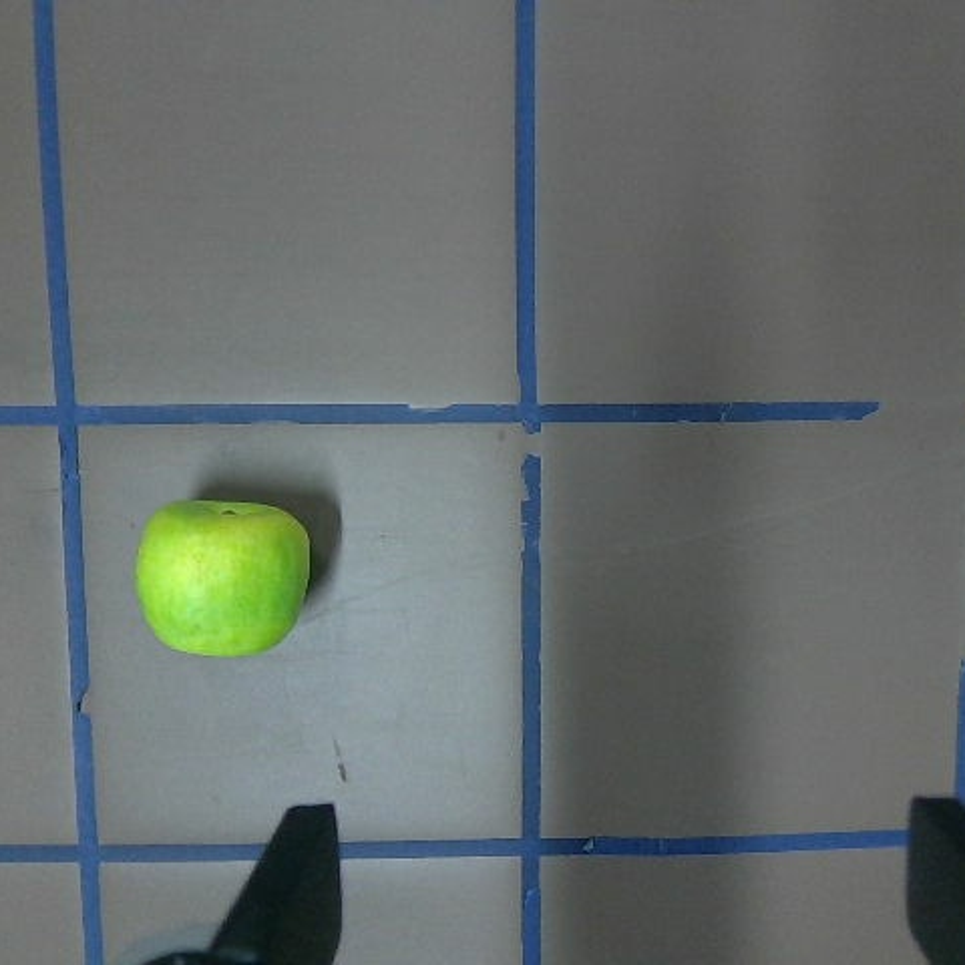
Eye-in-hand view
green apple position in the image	(224, 580)
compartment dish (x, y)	Not found
